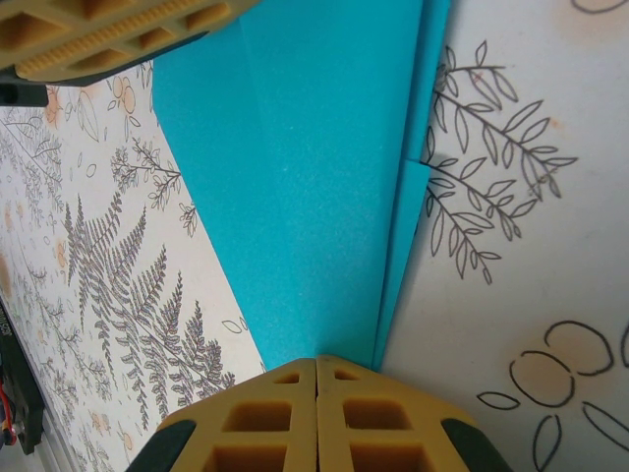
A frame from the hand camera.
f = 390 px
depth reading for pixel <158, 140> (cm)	13.2
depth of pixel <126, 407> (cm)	18.4
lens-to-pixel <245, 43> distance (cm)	9.1
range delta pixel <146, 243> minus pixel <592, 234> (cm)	9.1
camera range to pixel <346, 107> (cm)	7.8
